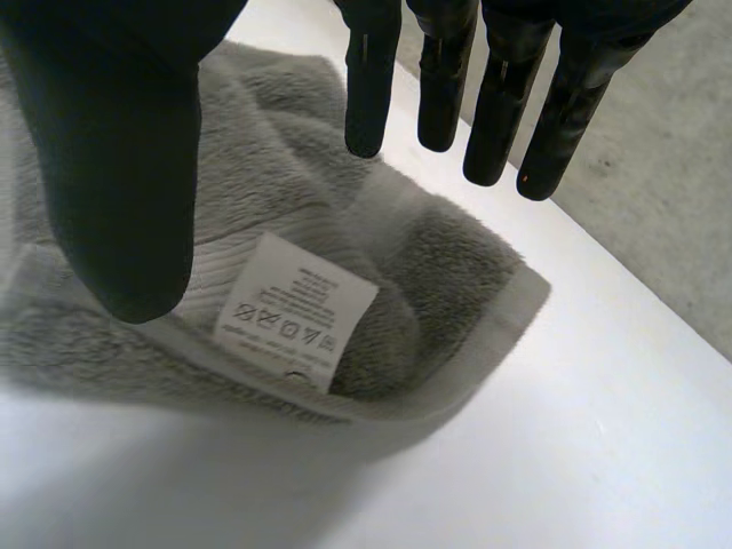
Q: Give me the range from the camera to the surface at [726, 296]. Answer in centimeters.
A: Maybe 51.2 centimeters.
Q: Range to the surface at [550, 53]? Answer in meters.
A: It's roughly 0.581 meters from the lens.
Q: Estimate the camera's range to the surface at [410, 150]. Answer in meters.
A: About 0.508 meters from the camera.
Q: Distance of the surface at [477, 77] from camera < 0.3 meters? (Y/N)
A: N
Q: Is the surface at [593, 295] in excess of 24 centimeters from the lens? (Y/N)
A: Y
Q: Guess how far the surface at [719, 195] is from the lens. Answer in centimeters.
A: Roughly 50.0 centimeters.
